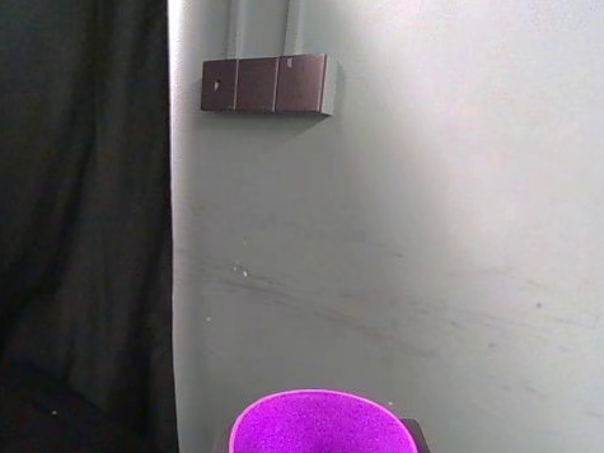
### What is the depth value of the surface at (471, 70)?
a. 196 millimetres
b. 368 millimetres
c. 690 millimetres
c.

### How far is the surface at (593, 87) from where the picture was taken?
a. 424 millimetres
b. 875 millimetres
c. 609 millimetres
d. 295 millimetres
c.

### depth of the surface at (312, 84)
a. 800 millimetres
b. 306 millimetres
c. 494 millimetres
a.

